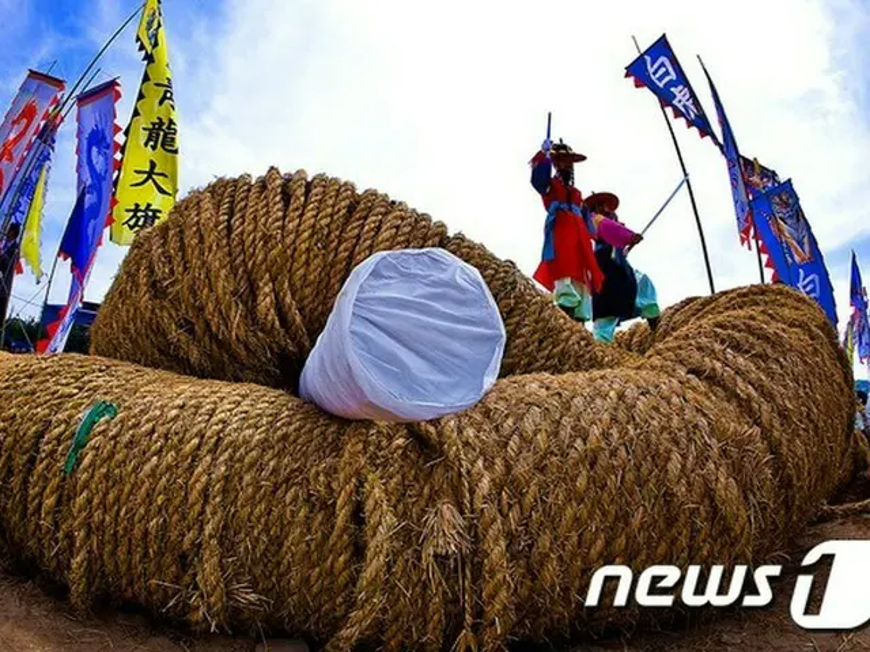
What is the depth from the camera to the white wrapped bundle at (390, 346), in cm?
122.8
